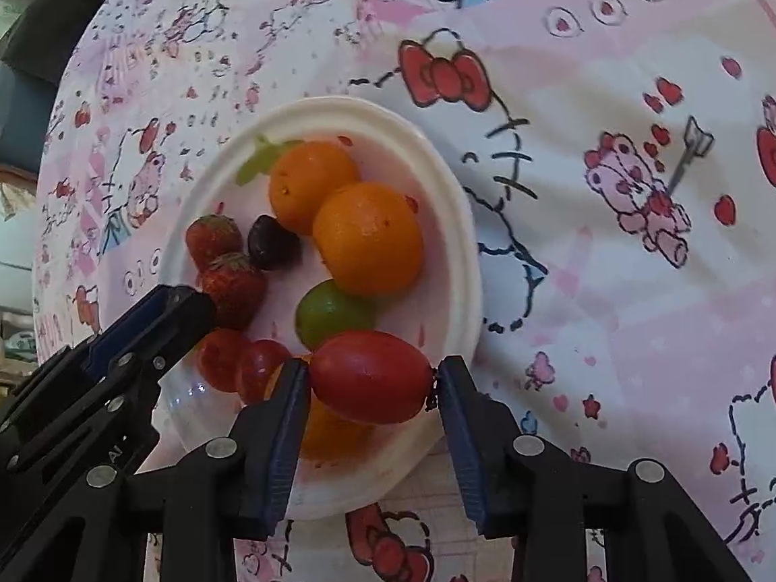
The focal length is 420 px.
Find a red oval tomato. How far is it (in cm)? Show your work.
Pixel: (367, 376)
Opposite edges: (310, 377), (432, 377)
Size in pixels = 432 - 310 = 122 px
Actual size: about 3.5 cm
Distance from the camera = focal length * actual size / size in pixels = 420 * 3.5 / 122 = 12.0 cm
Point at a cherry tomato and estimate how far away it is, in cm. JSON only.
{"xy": [218, 352], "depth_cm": 19.7}
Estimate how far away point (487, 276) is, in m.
0.147
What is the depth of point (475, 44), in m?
0.146
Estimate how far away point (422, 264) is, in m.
0.157
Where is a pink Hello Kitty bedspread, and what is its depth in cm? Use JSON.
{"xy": [652, 36], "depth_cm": 11.0}
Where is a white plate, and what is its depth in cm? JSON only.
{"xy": [439, 315], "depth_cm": 15.5}
